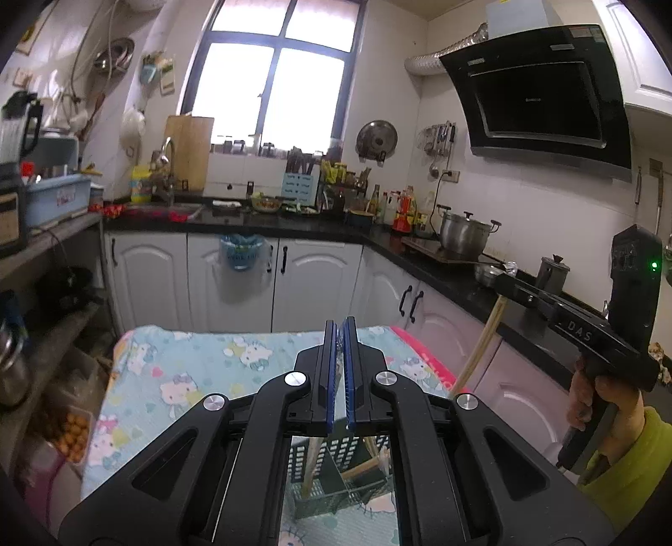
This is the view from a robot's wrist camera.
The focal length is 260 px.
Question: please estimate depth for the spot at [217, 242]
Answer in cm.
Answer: ~101.7 centimetres.

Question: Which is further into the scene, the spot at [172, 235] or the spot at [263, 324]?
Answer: The spot at [263, 324].

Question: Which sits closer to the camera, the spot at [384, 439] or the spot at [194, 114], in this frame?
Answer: The spot at [384, 439].

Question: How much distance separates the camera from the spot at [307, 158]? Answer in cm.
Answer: ~156.3 centimetres.

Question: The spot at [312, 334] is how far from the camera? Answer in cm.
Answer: ~68.5 centimetres.

